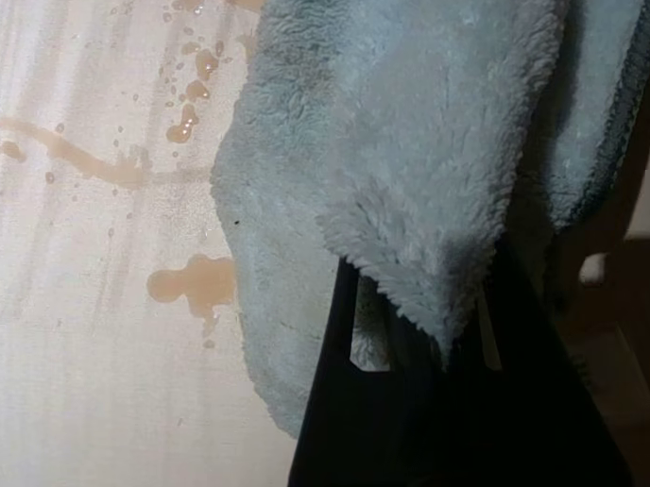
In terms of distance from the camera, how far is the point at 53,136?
0.828 feet

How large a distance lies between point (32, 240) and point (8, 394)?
62 mm

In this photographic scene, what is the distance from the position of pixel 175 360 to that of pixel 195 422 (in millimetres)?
24

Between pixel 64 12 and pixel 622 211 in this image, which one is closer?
pixel 622 211

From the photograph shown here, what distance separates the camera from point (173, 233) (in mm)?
240

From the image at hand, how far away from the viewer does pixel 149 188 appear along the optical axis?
0.243 meters

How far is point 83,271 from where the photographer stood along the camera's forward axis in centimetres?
24.9

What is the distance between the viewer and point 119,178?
246 mm

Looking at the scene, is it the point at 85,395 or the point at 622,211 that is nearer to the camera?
the point at 622,211

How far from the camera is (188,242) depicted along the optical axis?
23.9 cm

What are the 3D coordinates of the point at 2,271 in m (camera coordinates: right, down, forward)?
(-0.130, 0.011, 0.257)

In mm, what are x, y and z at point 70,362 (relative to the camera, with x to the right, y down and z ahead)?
(-99, 47, 250)

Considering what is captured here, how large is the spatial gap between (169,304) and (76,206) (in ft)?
0.182

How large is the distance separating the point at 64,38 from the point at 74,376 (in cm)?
13.6

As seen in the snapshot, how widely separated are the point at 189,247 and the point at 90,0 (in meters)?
0.109

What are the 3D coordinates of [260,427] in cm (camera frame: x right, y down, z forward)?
(-2.4, 6.8, 23.1)

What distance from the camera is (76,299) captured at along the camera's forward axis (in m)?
0.250

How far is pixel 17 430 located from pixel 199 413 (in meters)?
0.077

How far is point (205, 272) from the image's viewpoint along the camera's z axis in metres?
0.237

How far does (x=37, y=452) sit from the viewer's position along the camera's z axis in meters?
0.252
